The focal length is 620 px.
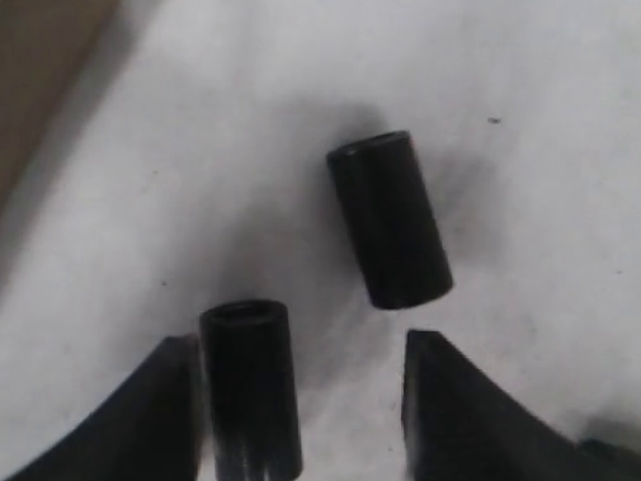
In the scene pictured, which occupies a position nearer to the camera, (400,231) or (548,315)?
(400,231)

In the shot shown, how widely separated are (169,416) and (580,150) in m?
0.107

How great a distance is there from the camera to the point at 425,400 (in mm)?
103

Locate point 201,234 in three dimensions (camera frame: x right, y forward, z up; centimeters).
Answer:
(-2.5, 13.3, 0.1)

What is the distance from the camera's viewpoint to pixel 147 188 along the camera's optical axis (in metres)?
0.129

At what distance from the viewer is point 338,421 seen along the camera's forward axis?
14.7cm

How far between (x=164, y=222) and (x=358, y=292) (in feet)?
0.149

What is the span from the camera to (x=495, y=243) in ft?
0.478

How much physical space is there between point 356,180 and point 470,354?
0.054 meters

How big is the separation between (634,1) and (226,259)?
10.7 cm

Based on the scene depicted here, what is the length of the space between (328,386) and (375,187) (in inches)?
1.95

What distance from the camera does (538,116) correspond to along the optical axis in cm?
14.2

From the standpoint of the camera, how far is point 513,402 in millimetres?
91

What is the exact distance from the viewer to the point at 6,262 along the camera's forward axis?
126 millimetres

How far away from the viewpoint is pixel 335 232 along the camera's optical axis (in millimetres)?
138

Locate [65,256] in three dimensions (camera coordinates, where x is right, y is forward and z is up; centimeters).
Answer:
(-5.3, 12.8, -0.3)

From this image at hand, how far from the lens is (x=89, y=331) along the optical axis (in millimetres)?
132

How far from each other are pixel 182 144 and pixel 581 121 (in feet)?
0.294

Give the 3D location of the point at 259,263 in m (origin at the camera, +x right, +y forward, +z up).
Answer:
(-0.013, 0.136, -0.005)
